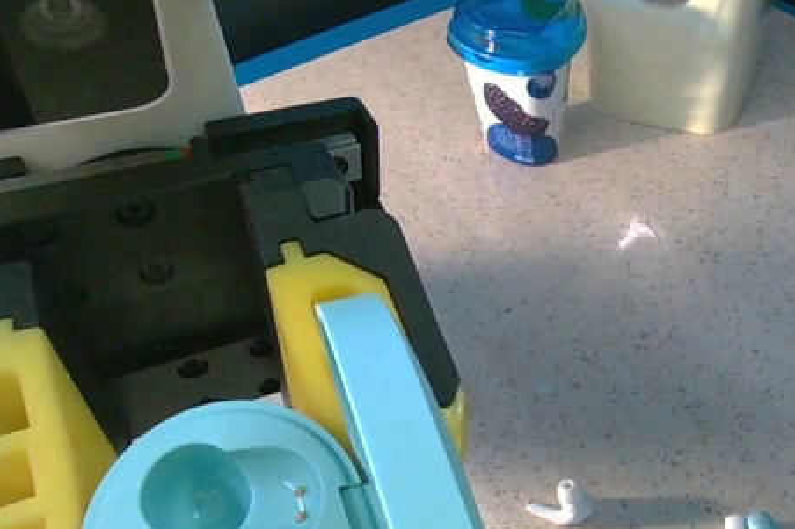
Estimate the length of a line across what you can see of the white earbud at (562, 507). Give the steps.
Actual span ≈ 2.5 cm
Opposite edges: (545, 519), (585, 492)
Span in pixels = √((585 - 545)² + (519 - 492)²) = 48 px
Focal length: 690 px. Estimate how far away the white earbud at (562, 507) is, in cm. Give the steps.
Distance from the camera = focal length × actual span / span in pixels = 690 × 2.5 / 48 = 35.9 cm
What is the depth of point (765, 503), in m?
0.336
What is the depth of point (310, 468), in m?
0.102
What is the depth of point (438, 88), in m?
0.620
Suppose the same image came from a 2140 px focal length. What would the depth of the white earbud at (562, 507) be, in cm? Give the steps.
Distance from the camera = focal length × actual span / span in pixels = 2140 × 2.5 / 48 = 111.5 cm
